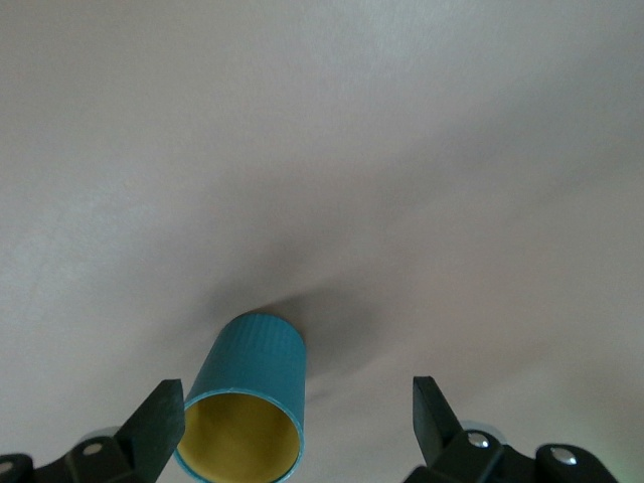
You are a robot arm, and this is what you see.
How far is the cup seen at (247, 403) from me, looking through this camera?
~28.3 cm.
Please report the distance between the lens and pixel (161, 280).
~29.8 cm.
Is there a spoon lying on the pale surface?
No, there is no spoon on the surface.
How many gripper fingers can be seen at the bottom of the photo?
There are two gripper fingers.
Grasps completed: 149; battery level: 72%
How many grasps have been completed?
149 grasps have been completed.
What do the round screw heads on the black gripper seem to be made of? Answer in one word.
Metal
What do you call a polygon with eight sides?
An octagon
